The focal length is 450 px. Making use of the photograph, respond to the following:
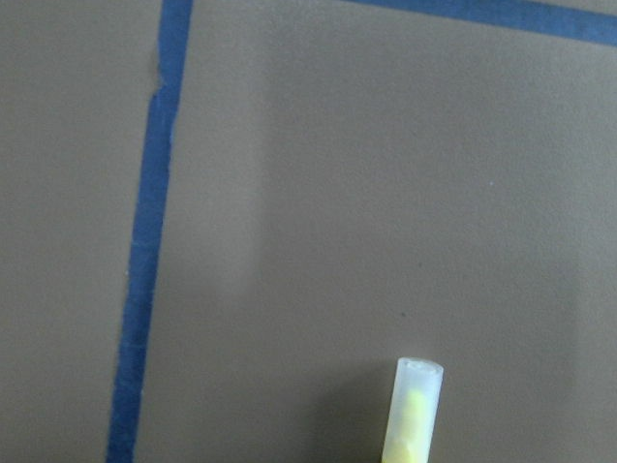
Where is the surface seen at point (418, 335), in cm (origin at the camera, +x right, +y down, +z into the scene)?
(4.0, 3.8, 16.2)

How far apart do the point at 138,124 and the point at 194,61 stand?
29 mm

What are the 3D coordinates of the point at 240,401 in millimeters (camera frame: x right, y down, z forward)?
(-24, 61, 161)

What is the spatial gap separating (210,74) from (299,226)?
0.199 ft

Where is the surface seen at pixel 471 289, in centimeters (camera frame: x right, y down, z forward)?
(5.9, 2.1, 16.1)

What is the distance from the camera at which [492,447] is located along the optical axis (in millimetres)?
165

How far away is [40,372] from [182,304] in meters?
0.056

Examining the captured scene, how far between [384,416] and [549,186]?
0.335 ft

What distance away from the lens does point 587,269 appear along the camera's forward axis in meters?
0.162

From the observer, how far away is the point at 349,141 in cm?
15.7

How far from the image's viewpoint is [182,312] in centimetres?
15.9

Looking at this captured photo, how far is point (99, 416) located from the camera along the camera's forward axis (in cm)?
16.0

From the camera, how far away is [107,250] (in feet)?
0.514

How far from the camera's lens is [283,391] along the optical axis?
16.2 cm

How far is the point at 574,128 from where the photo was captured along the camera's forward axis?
0.521 feet

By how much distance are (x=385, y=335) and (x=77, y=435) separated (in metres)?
0.116

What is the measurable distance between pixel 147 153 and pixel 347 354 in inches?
3.94

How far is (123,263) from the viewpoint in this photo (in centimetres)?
15.7
